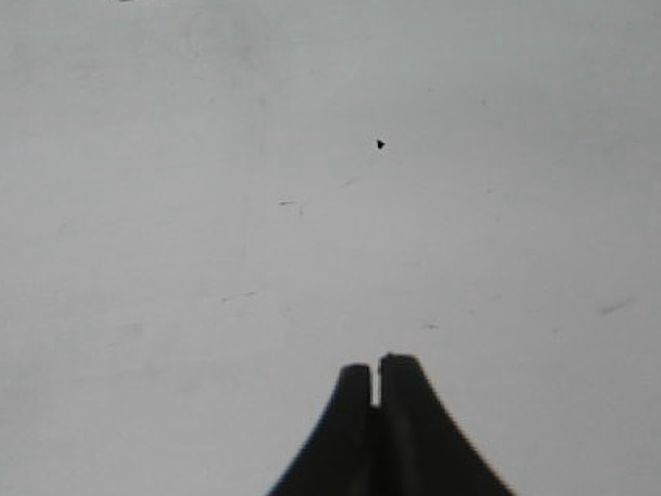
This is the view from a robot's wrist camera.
the surface at <622, 294> vs the surface at <363, 117> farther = The surface at <363, 117>.
the surface at <587, 106> vs the surface at <134, 433> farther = The surface at <587, 106>.
point-to-point distance the surface at <652, 64>–the surface at <363, 117> = 158 mm.
lens-to-surface at <140, 73> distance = 422 mm.
spatial distance the surface at <622, 294> to the surface at <140, 73> = 275 mm.
measured depth of the surface at <652, 64> = 401 mm.
estimated 3D distance, the surface at <73, 151> to the surface at <134, 433> = 152 mm.
camera-to-surface at <73, 151> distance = 402 mm.
